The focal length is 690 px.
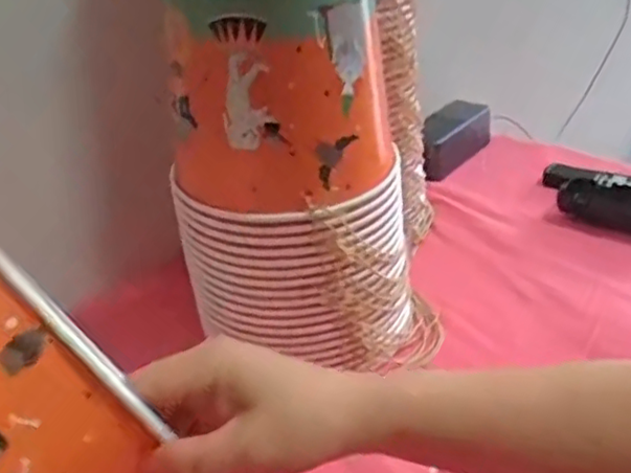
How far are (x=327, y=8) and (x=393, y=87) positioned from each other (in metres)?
0.211

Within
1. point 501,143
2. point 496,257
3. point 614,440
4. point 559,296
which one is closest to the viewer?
point 614,440

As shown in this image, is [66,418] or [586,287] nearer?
[66,418]

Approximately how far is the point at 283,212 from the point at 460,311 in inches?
8.43

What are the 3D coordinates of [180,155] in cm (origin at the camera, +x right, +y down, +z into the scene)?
(-8.7, -5.3, 44.9)

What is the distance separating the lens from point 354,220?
0.437 meters

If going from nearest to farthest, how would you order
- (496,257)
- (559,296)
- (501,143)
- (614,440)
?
(614,440)
(559,296)
(496,257)
(501,143)

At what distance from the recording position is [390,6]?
0.542m

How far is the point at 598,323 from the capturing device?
53.2cm

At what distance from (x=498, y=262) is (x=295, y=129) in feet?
0.984

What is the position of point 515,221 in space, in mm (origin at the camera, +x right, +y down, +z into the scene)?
(201, -15, 681)

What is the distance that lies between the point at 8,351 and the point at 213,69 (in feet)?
0.626

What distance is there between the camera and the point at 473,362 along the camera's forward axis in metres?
0.520

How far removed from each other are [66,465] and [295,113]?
8.65 inches

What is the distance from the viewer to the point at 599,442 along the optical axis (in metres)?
0.338

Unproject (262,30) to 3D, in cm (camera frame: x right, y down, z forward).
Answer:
(-3.0, -11.5, 38.3)

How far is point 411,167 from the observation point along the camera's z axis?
0.634 meters

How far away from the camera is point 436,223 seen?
685 millimetres

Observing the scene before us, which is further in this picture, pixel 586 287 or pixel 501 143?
pixel 501 143

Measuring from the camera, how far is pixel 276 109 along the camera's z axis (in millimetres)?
401

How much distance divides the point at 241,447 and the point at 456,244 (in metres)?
0.411

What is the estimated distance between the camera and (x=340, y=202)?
0.436 metres

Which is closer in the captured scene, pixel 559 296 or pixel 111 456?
pixel 111 456
